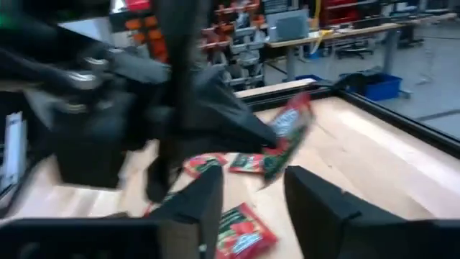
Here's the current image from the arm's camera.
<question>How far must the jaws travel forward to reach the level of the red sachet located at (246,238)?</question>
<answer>10.4 cm</answer>
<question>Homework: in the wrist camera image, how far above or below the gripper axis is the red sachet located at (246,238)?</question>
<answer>14.7 cm down</answer>
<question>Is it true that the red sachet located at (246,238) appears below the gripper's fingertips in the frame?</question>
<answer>yes</answer>
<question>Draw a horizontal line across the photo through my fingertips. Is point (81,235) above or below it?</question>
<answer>below</answer>
